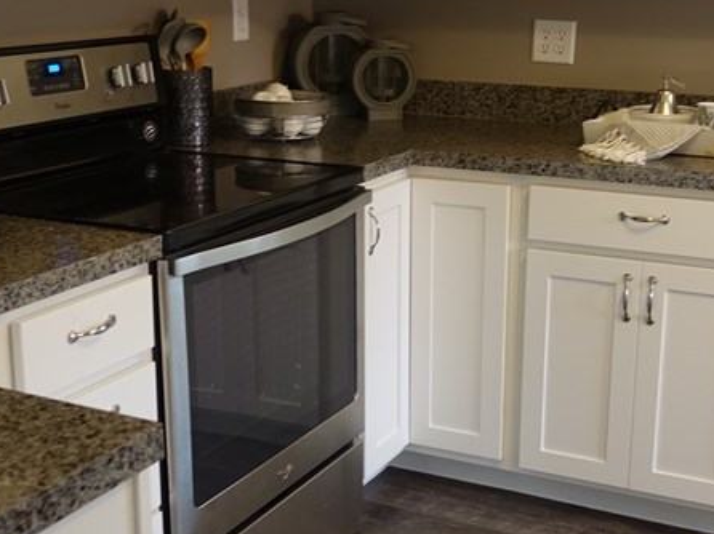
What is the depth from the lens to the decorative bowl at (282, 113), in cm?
315.1
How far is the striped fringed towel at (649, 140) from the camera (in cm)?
281.2
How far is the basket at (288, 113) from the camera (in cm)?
315.1
